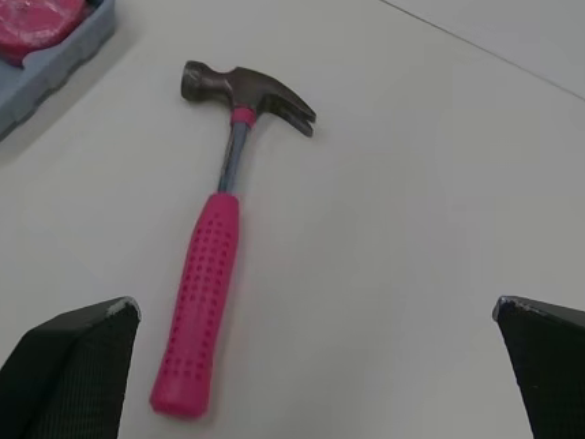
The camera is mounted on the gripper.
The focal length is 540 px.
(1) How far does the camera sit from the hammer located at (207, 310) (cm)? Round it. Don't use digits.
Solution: Twenty-two centimetres
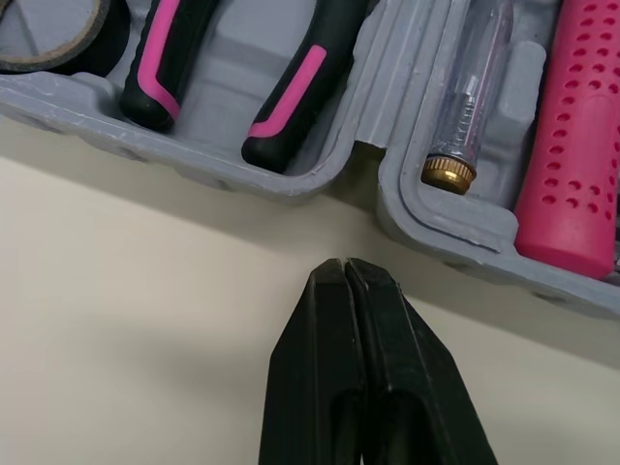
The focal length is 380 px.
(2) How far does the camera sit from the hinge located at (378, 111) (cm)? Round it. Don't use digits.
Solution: Nine centimetres
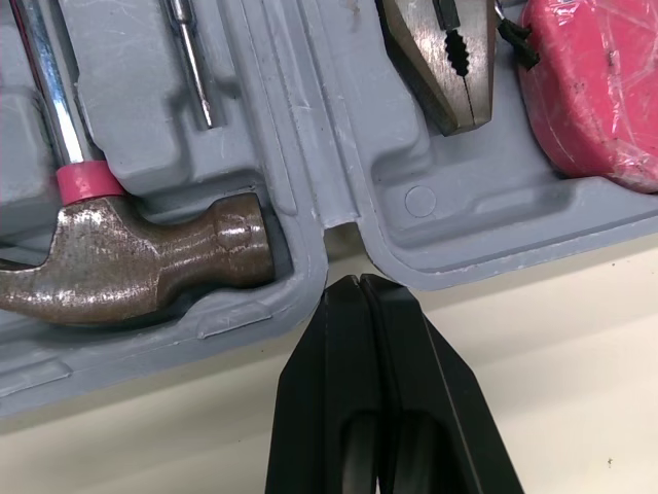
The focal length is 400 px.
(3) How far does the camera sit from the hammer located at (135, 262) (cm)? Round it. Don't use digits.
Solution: Nine centimetres
